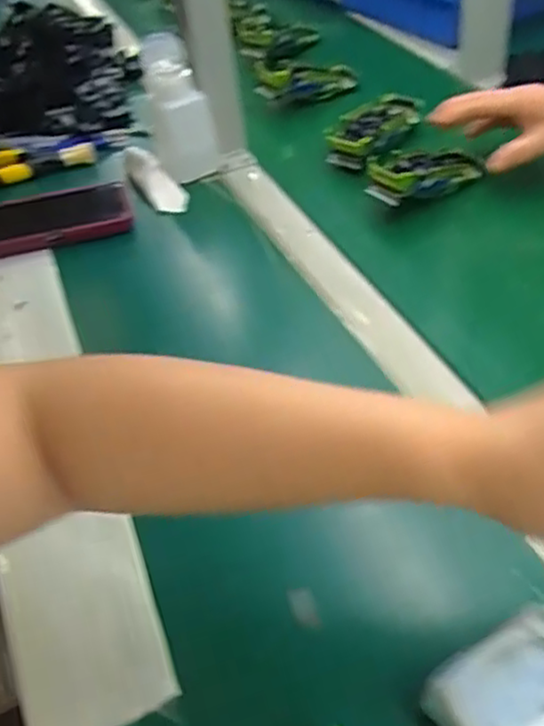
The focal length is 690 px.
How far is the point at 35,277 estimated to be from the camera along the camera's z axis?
65.5 centimetres

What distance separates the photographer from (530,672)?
32.4 centimetres

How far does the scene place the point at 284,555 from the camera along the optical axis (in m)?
0.442

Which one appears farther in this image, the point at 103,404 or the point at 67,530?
the point at 67,530

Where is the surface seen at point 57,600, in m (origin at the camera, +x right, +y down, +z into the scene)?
(-0.123, 0.137, 0.397)

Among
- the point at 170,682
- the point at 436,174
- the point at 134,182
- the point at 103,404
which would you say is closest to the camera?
the point at 103,404

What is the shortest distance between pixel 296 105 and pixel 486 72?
0.793 feet

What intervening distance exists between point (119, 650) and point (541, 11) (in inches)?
39.28

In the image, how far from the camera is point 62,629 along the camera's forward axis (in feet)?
1.270

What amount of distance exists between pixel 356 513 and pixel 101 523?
15.8cm

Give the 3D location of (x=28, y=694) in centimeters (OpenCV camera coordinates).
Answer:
(-13.1, 17.9, 36.8)

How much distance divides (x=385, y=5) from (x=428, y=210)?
1.335 feet

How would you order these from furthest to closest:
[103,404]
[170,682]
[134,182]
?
1. [134,182]
2. [170,682]
3. [103,404]

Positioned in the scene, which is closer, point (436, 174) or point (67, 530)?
point (67, 530)

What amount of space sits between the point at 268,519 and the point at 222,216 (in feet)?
1.204

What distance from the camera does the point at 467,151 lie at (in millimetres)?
757

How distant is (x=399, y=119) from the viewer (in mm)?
751

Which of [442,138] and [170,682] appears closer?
[170,682]

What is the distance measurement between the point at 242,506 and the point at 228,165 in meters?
0.512

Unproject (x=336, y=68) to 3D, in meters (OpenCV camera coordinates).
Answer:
(0.086, -0.378, 0.931)

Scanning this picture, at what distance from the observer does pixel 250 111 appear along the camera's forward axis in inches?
36.99

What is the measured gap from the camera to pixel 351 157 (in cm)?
74.4

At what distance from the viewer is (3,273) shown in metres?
0.665
